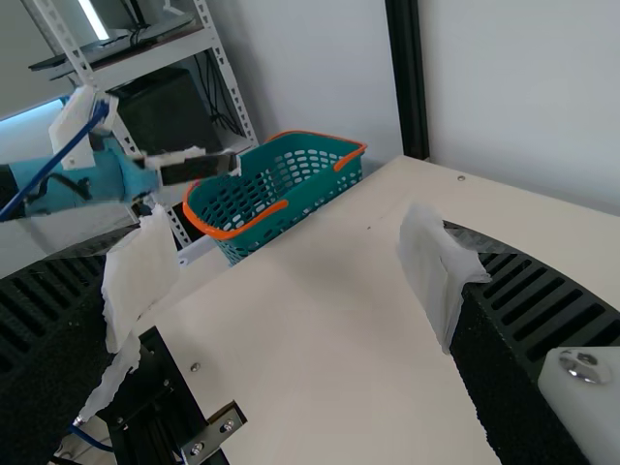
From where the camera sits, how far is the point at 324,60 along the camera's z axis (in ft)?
3.094

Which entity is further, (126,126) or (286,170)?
(126,126)

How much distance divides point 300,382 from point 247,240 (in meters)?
0.301

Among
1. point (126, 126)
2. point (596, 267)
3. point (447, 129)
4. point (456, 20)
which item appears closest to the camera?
point (596, 267)

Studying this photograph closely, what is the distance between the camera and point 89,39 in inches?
62.84

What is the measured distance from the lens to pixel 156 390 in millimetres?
515

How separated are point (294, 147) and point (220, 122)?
604mm

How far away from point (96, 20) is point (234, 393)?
172.5cm

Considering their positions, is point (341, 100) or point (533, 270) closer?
point (533, 270)

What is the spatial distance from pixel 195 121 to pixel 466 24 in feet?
2.932

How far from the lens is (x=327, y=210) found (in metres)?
0.747

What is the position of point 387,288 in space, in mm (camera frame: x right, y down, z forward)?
(113, 82, 557)

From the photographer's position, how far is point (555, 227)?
55.8cm

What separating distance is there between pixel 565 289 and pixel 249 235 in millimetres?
642

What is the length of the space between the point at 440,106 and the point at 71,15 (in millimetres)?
1619

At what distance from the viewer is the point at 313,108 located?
110.0cm

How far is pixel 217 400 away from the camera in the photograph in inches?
19.26

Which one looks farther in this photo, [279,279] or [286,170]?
[286,170]

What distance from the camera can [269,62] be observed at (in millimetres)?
1161

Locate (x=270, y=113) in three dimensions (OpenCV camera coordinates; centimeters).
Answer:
(-14.1, -41.9, 134.8)

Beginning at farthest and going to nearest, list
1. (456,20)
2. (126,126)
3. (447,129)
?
(126,126) > (447,129) > (456,20)

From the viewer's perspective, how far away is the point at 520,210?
0.603m

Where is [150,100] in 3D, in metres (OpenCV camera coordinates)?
(-0.482, -0.397, 1.138)
